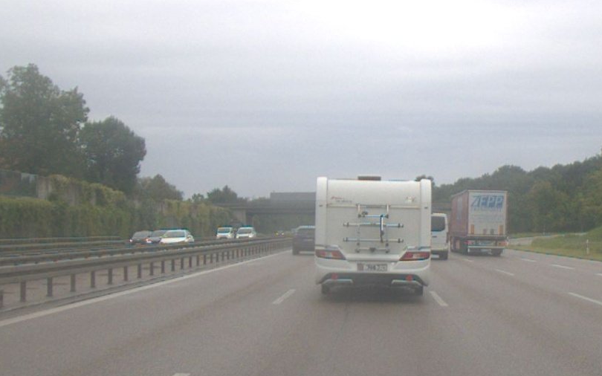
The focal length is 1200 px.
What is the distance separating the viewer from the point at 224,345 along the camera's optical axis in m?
15.5

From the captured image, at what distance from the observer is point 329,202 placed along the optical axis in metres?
24.0

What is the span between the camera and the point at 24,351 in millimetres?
14539

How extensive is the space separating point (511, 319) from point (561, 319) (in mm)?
845

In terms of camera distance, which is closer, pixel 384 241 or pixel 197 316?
pixel 197 316

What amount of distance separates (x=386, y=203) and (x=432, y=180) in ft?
3.42

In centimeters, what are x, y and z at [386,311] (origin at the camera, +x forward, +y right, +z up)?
(2213, 159, -218)

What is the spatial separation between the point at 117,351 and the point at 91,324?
3.92 m

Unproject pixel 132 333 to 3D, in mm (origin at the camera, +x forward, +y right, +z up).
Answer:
(16978, -2342, -1938)

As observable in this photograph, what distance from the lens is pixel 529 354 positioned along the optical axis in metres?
14.7

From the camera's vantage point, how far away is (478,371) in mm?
12630

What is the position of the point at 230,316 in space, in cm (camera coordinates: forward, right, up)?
(2055, -118, -208)

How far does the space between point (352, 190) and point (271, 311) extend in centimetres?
351

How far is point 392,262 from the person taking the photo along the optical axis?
23.9 m

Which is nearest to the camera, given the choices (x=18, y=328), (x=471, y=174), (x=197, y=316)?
(x=18, y=328)

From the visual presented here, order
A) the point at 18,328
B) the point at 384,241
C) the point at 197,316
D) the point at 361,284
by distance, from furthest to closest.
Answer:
the point at 361,284
the point at 384,241
the point at 197,316
the point at 18,328

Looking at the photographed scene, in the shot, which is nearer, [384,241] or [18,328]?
[18,328]

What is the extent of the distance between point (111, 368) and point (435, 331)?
6.21m

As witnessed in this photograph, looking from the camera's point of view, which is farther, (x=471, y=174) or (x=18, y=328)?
(x=471, y=174)

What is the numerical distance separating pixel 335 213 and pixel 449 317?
14.0 ft

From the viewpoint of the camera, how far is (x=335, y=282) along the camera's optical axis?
23.8 meters

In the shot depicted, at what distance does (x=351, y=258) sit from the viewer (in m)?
23.9

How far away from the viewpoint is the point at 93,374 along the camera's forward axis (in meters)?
12.5
